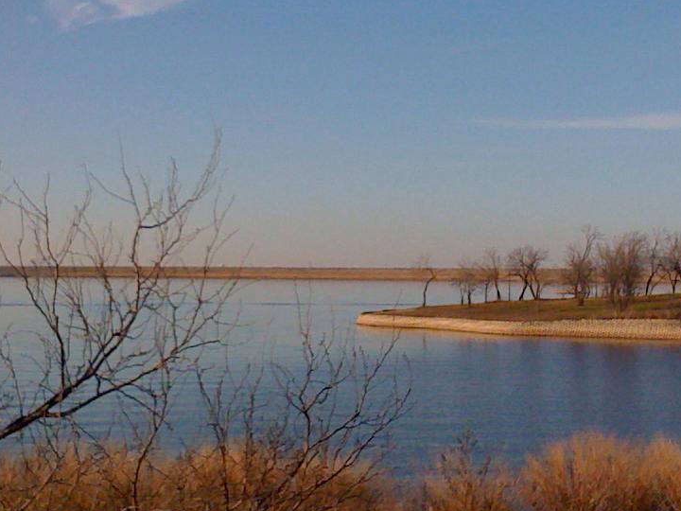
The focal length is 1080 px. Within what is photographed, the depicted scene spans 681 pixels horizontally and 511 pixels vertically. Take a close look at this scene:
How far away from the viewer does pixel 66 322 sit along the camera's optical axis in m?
6.16

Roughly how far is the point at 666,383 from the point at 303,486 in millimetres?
34421

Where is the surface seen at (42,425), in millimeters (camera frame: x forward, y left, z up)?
(6684, 1799, -1029)

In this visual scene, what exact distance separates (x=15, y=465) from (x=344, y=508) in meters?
2.92

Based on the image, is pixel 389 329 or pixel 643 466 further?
pixel 389 329

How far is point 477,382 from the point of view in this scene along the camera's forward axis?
36135mm

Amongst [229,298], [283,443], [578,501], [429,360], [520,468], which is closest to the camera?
[229,298]

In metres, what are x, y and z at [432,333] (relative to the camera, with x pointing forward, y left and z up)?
(72.74, -6.26, -5.28)

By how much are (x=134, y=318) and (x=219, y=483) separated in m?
1.73

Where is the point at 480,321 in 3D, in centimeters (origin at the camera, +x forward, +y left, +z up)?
(7719, -1005, -474)

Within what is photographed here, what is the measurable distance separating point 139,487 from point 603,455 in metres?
9.21

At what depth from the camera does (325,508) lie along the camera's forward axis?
6.56 metres

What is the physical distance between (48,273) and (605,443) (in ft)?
39.0

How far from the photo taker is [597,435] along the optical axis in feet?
54.5

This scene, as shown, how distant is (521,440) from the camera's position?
2296cm

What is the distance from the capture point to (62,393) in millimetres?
6057

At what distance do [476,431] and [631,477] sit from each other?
7381mm

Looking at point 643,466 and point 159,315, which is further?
point 643,466

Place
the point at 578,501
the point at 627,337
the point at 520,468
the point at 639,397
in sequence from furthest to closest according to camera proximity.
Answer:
the point at 627,337 > the point at 639,397 > the point at 520,468 > the point at 578,501

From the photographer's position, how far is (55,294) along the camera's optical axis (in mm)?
5908

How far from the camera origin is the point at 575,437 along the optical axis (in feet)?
56.2

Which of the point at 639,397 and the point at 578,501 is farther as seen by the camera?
the point at 639,397

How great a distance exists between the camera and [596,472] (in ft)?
48.5
